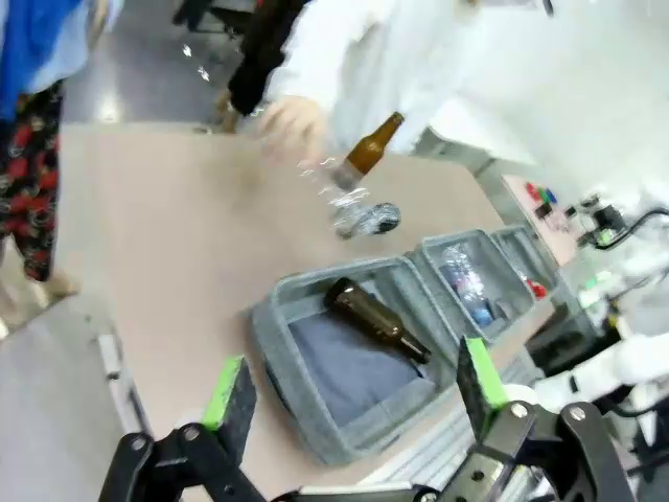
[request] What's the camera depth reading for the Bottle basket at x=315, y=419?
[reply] 38.7 centimeters
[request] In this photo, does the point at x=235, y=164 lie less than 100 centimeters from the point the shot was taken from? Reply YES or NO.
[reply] YES
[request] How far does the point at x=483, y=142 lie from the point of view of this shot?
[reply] 184.2 centimeters
